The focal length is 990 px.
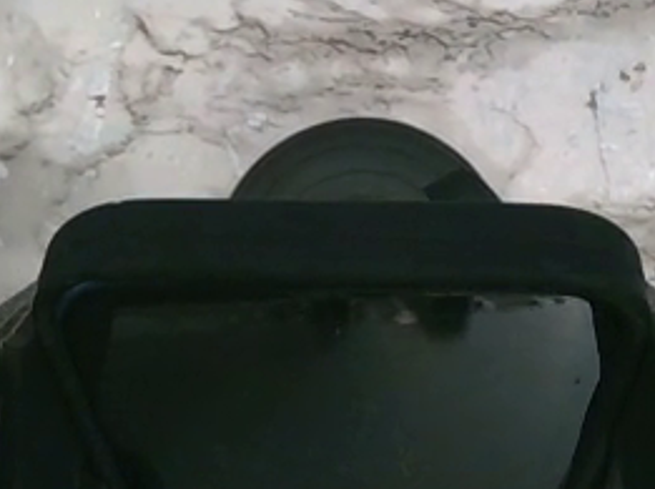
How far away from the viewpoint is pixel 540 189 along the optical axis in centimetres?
38.2

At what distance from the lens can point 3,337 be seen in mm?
119

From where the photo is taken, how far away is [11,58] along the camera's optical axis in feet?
1.270

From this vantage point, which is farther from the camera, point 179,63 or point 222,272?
point 179,63

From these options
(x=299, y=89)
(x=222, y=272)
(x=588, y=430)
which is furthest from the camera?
(x=299, y=89)

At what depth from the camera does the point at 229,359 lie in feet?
0.404

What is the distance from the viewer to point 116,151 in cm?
38.6

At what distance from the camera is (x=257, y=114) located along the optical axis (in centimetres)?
38.5

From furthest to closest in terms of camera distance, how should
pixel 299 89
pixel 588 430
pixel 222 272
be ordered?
1. pixel 299 89
2. pixel 588 430
3. pixel 222 272

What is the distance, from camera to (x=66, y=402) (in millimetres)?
131

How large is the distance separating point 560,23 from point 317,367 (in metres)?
0.294

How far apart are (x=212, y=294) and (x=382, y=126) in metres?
0.265

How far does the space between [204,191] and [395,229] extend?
28.0 cm

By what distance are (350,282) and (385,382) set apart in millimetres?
22

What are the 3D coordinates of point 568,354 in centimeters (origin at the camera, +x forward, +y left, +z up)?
(12.1, -3.0, -1.4)

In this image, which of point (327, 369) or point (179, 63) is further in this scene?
point (179, 63)

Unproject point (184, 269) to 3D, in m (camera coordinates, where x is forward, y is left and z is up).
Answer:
(0.110, 0.016, -0.003)

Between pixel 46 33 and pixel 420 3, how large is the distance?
0.483 ft

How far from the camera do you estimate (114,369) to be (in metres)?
0.124

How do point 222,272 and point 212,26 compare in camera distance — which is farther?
point 212,26

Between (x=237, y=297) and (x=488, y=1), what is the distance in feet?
0.981

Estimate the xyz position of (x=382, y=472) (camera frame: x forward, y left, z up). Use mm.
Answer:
(142, -8, -32)

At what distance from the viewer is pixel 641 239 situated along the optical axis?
381mm
